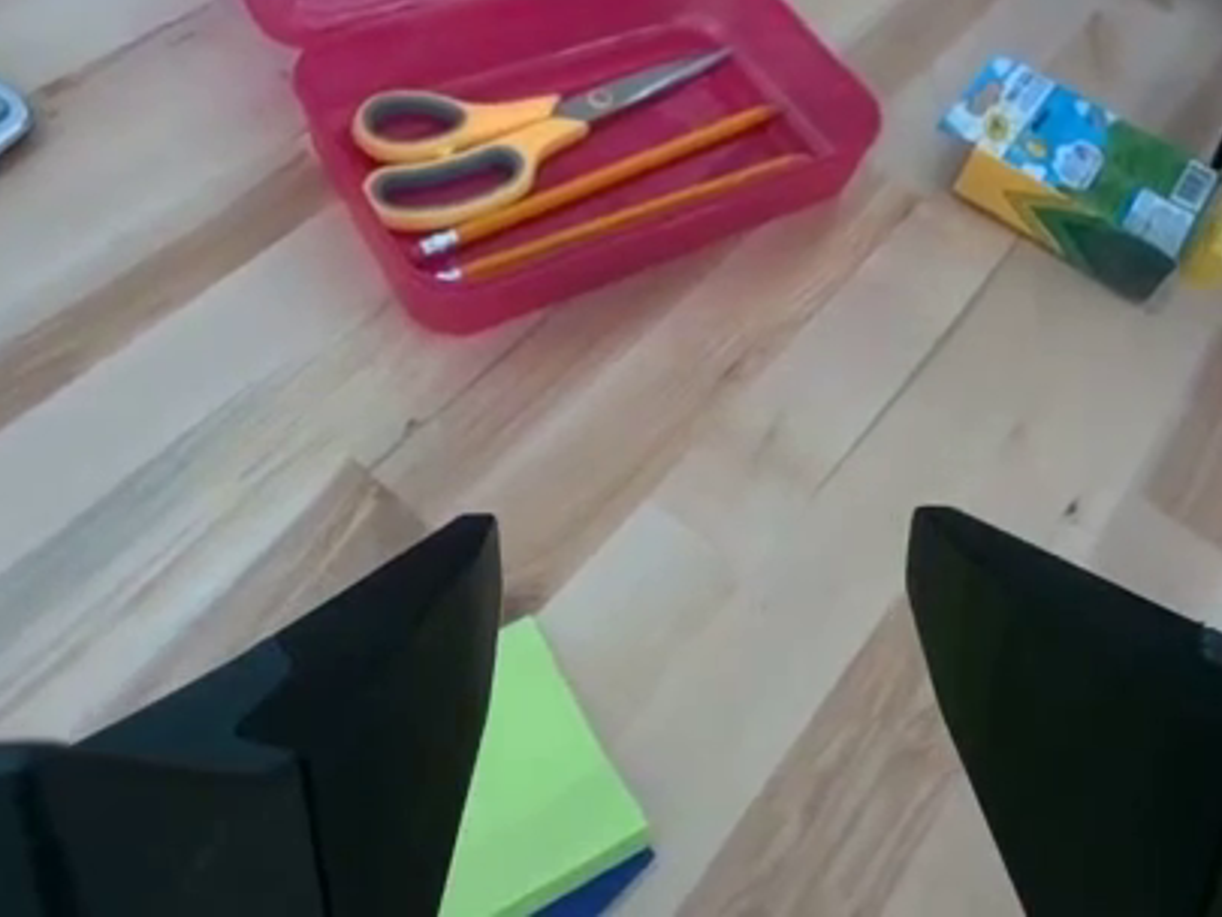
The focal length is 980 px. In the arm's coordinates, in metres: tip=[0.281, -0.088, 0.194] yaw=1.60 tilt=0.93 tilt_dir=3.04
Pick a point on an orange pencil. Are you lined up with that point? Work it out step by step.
Orange pencil: at (617, 221)
Where the gripper would land if it went straight down: (530, 828)
Gap right in the picture: about 0.027 m
Gap up in the picture: about 0.230 m
Picture right, in the arm's axes = (cos(yaw), sin(yaw)) = (cos(1.60), sin(1.60)) = (-0.029, 1.000)
Picture up, in the arm's axes = (-sin(yaw), cos(yaw)) = (-1.000, -0.029)
Move = gap right * picture right + gap up * picture up = 0.027 * (-0.029, 1.000) + 0.230 * (-1.000, -0.029) = (-0.231, 0.020) m
New position = tip + move = (0.281, -0.088) + (-0.231, 0.020) = (0.050, -0.068) m
Length of the move = sqrt((-0.231)^2 + 0.020^2) = 0.232 m
Lined up (within 0.02 m)? 0.232 >= 0.02, so no
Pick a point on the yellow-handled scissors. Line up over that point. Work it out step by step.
Yellow-handled scissors: at (496, 137)
Where the gripper would land if it went straight down: (530, 828)
Gap right in the picture: about -0.025 m
Gap up in the picture: about 0.273 m
Picture right, in the arm's axes = (cos(yaw), sin(yaw)) = (cos(1.60), sin(1.60)) = (-0.029, 1.000)
Picture up, in the arm's axes = (-sin(yaw), cos(yaw)) = (-1.000, -0.029)
Move = gap right * picture right + gap up * picture up = -0.025 * (-0.029, 1.000) + 0.273 * (-1.000, -0.029) = (-0.272, -0.033) m
New position = tip + move = (0.281, -0.088) + (-0.272, -0.033) = (0.009, -0.121) m
Length of the move = sqrt((-0.272)^2 + (-0.033)^2) = 0.274 m
Already lined up (within 0.02 m)? 0.274 >= 0.02, so no
